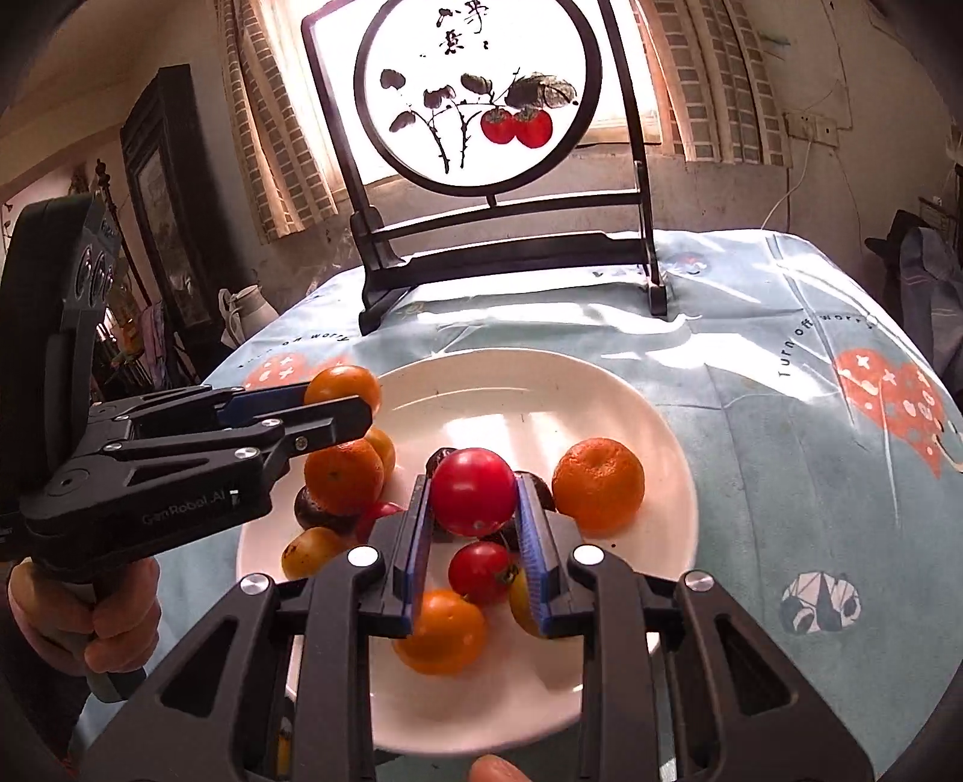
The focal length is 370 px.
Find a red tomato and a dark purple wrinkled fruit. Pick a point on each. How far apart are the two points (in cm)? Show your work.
Red tomato: pixel (473, 495), depth ≈ 10.5 cm
Dark purple wrinkled fruit: pixel (309, 514), depth ≈ 19.4 cm
Gap across the image ≈ 10.7 cm
Depth gap = 19.4 - 10.5 = 8.9 cm
Straight-line distance = √(gap across the image² + depth gap²) = √(10.7² + 8.9²) = 13.9 cm
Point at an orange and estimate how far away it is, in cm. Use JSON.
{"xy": [600, 479], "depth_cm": 15.4}
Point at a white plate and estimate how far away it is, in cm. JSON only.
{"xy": [526, 405], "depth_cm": 25.5}
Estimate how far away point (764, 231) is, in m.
0.41
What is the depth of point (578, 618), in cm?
6.2
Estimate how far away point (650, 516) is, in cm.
16.2
